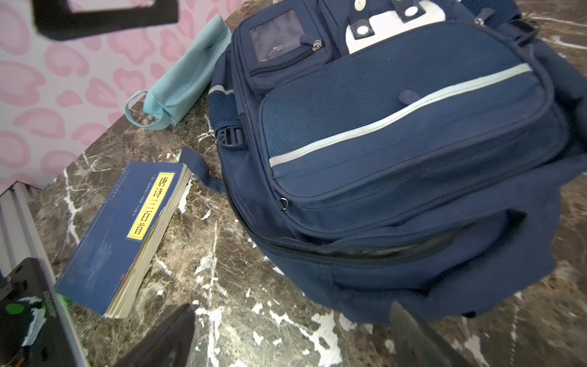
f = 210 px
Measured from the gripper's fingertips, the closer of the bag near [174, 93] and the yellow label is the yellow label.
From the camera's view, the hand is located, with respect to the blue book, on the right.
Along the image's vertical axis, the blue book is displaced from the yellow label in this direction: down.
